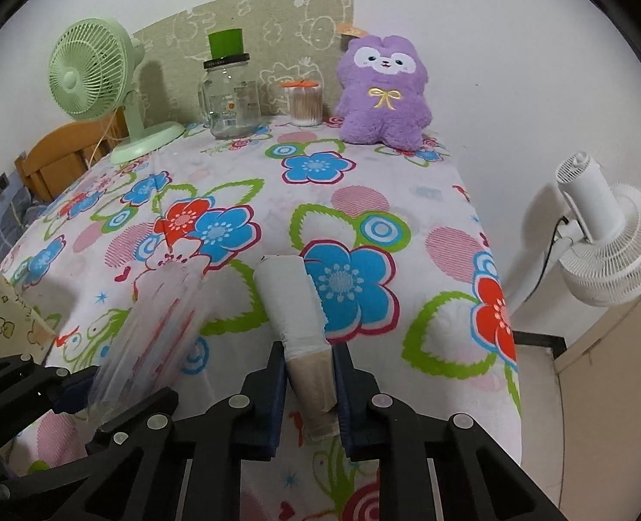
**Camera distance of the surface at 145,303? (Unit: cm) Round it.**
12cm, roughly.

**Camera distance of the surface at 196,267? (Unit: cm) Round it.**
18cm from the camera.

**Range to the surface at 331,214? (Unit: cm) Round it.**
Roughly 23cm.

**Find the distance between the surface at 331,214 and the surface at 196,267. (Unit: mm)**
Straight line: 118mm.

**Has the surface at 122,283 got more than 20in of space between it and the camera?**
nope

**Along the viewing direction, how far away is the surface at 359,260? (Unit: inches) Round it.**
It's roughly 7in from the lens.

